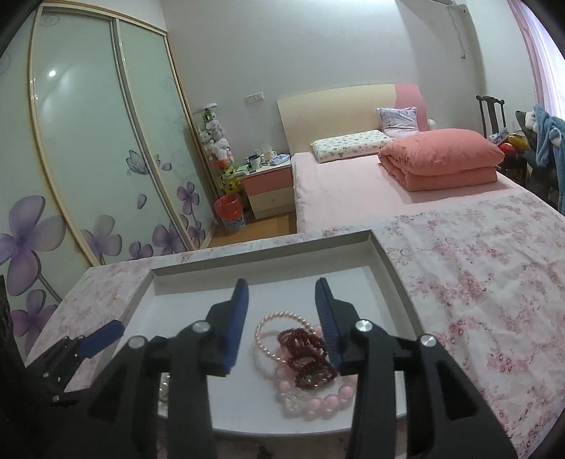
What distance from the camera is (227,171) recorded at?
6.717ft

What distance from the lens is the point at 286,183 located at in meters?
1.922

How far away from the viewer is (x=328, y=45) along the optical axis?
1.542 meters

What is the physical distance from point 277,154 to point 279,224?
2.199 ft

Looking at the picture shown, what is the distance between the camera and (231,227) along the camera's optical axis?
2034 mm

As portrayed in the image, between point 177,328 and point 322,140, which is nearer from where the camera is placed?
point 177,328

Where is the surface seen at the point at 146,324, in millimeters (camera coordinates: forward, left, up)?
(245, 190, -133)

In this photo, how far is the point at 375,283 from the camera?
22.4 centimetres

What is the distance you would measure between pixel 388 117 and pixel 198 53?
1984mm

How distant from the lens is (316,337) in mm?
171

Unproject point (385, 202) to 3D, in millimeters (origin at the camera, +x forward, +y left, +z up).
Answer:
(975, -495, 128)

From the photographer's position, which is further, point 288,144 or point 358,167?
point 288,144

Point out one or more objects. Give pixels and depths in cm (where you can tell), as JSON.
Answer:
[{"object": "dark red bead bracelet", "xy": [306, 356]}, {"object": "pink beads", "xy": [318, 400], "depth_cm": 12.8}]

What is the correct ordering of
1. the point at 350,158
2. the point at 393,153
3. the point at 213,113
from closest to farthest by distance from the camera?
the point at 393,153, the point at 350,158, the point at 213,113

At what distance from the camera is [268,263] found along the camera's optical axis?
28.0cm

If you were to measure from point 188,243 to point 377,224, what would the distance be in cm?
161.3

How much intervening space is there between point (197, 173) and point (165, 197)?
2.093 feet

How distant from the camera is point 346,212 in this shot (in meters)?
0.986
